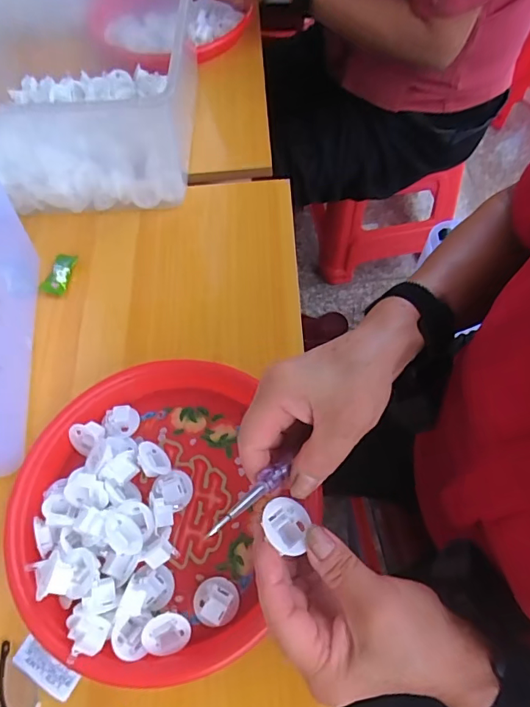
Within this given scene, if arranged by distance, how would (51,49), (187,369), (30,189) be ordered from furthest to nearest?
(51,49) → (30,189) → (187,369)

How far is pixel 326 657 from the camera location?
0.228m

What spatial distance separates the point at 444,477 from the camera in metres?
0.318

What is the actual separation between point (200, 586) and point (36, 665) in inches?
4.99

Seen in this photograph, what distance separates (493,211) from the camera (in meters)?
0.370

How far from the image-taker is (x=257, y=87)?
76.7 cm

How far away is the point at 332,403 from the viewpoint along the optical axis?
0.834 ft

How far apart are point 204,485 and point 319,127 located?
1.936ft

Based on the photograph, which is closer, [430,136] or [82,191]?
[82,191]

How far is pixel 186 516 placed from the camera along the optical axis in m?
0.377

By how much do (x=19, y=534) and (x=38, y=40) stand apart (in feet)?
2.175

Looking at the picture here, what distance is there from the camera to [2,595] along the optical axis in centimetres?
36.9

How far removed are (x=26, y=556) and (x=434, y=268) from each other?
372 millimetres

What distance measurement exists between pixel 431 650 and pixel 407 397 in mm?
152

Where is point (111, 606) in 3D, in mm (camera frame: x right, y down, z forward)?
(-106, 176, 322)

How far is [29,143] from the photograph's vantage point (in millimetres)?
508

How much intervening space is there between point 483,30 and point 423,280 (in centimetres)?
53.6

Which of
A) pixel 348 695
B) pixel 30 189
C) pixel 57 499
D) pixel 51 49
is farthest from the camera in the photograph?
pixel 51 49

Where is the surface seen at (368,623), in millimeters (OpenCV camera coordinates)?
(53, 137, 228)

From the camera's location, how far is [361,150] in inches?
29.53

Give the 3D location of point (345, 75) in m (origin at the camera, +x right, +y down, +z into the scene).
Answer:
(0.131, -0.447, 0.765)

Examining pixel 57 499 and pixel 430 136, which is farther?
pixel 430 136

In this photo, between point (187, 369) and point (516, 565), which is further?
point (187, 369)
